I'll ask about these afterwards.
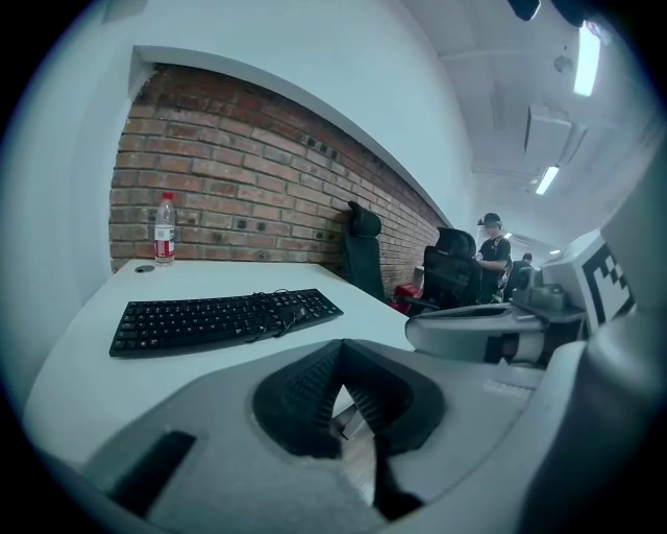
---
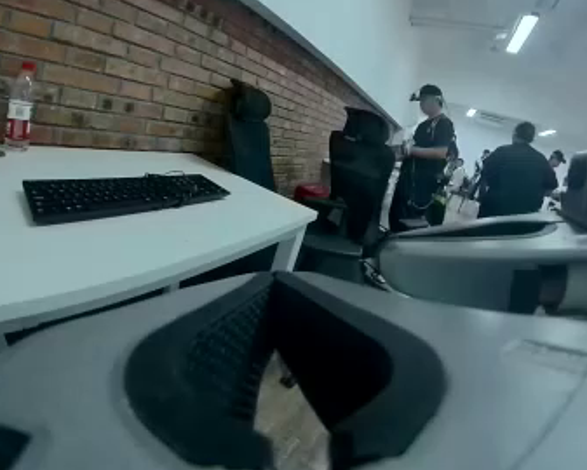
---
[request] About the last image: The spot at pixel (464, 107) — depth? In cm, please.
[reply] 364.8
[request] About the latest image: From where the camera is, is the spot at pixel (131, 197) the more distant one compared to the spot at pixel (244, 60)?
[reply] No
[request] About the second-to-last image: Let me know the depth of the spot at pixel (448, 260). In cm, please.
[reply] 94.8
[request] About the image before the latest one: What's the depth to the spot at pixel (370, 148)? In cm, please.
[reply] 71.5
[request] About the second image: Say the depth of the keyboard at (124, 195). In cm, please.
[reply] 43.3
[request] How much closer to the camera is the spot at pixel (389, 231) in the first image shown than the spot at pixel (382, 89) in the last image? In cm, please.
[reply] 125.3
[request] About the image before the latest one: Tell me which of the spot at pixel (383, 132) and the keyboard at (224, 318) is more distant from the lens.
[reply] spot at pixel (383, 132)
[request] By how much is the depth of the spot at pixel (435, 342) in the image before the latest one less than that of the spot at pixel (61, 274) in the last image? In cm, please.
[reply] 17.0
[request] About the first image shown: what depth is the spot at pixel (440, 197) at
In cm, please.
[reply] 133.4
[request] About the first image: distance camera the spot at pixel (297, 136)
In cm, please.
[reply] 54.0
